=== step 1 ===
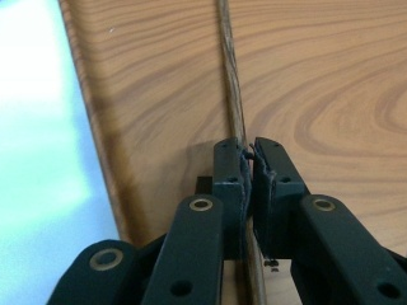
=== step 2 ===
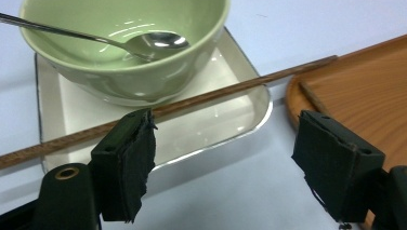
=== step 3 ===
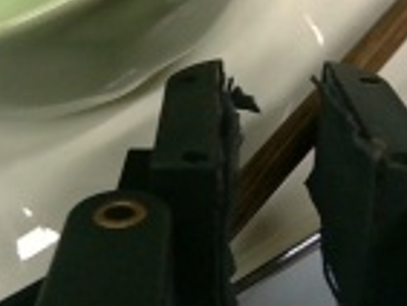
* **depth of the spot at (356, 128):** 8.1 centimetres
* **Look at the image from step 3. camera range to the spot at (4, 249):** 13.5 centimetres
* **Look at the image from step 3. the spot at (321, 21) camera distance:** 13.8 centimetres
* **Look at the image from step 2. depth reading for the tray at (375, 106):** 17.4 centimetres
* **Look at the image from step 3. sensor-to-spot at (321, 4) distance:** 14.0 centimetres
